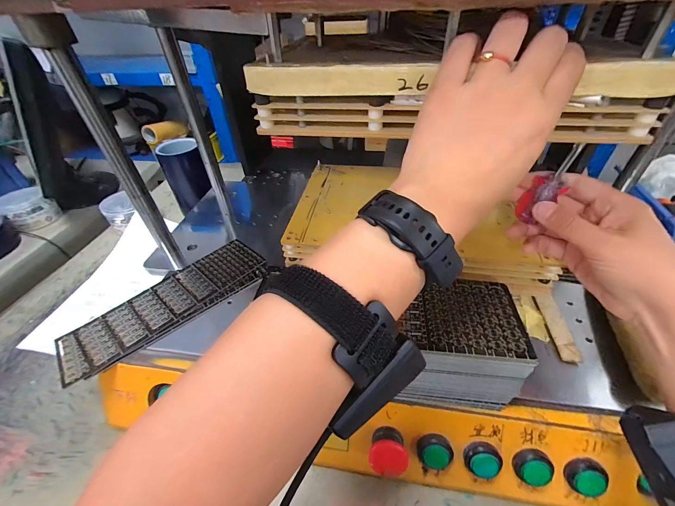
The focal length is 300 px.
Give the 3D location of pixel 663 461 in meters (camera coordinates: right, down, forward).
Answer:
(0.199, 0.127, 0.181)

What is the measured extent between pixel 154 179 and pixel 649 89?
1.10m

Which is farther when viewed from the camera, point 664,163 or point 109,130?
point 664,163

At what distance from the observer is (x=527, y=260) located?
11.89 inches

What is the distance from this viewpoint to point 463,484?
28.9 cm

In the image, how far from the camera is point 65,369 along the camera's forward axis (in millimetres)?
309

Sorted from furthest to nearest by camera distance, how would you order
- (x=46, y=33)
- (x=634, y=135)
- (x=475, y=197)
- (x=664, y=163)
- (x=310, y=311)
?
(x=664, y=163), (x=46, y=33), (x=634, y=135), (x=475, y=197), (x=310, y=311)

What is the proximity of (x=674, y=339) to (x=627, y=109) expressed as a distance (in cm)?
16.2

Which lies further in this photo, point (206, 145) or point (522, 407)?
point (206, 145)

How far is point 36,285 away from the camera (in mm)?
560

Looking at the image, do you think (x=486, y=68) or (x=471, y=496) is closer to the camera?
(x=486, y=68)

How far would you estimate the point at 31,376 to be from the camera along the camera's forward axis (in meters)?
0.42

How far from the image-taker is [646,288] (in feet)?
0.68

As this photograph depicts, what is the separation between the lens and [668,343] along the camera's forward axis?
20.7cm

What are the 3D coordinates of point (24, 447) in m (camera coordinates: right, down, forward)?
(-0.360, 0.224, 0.341)

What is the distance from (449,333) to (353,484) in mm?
199

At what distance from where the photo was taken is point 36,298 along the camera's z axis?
0.52 metres

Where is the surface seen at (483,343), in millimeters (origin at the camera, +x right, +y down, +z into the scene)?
(114, 71, 231)

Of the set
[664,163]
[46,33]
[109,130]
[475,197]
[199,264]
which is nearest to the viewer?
[475,197]

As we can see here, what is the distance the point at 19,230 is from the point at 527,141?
3.016ft

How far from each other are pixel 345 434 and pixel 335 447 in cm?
15.5

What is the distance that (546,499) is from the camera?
0.915 ft
